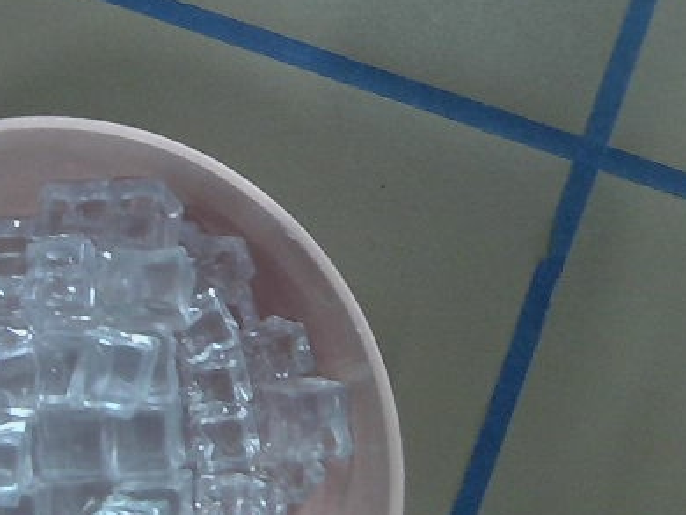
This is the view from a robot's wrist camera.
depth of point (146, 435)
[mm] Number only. 259
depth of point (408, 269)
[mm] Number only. 323
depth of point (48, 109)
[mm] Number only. 316
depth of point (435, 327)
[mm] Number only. 323
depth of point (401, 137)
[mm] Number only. 324
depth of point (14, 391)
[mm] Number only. 257
